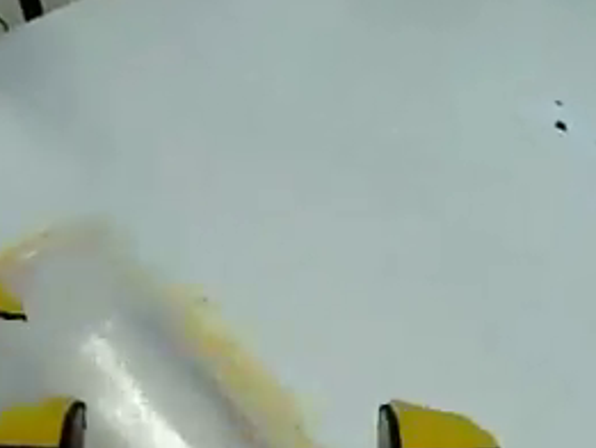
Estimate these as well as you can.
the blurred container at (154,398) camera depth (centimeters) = 20.0
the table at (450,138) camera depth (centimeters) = 33.1
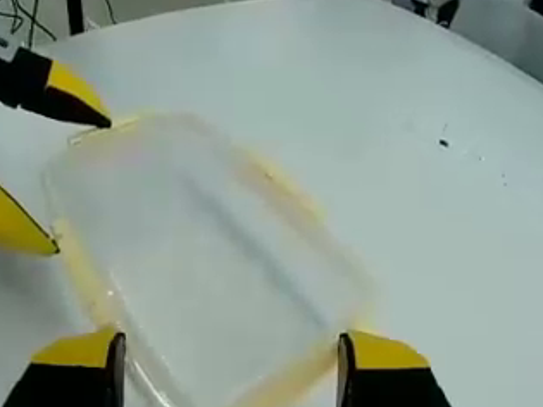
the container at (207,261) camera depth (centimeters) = 20.6
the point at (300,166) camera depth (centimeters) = 32.0
